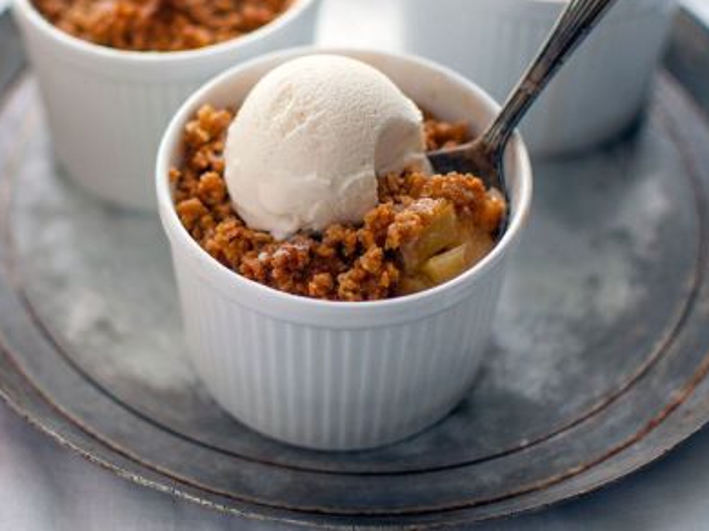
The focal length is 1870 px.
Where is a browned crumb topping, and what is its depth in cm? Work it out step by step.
Location: (344, 251)
Edges: (177, 208), (493, 240)
Size in pixels = √((493 - 177)² + (240 - 208)²) = 318 px
Physical size ≈ 7.8 cm
Distance = focal length · physical size / size in pixels = 1870 · 7.8 / 318 = 45.9 cm
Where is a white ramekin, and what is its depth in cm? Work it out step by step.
Location: (340, 339)
Edges: (286, 440), (428, 62)
Size in pixels = √((428 - 286)² + (440 - 62)²) = 404 px
Physical size ≈ 10.2 cm
Distance = focal length · physical size / size in pixels = 1870 · 10.2 / 404 = 47.2 cm
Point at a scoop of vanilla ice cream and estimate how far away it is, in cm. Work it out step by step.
Location: (319, 144)
Edges: (231, 197), (402, 93)
Size in pixels = √((402 - 231)² + (197 - 93)²) = 200 px
Physical size ≈ 5.0 cm
Distance = focal length · physical size / size in pixels = 1870 · 5.0 / 200 = 46.8 cm
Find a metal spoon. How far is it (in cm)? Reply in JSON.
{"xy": [588, 2], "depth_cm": 49.2}
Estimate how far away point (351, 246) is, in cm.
46.1
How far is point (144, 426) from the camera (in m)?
0.49
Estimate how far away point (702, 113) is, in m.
0.57
